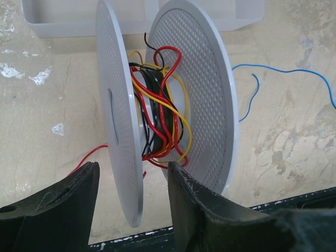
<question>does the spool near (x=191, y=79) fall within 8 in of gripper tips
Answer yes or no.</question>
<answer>yes</answer>
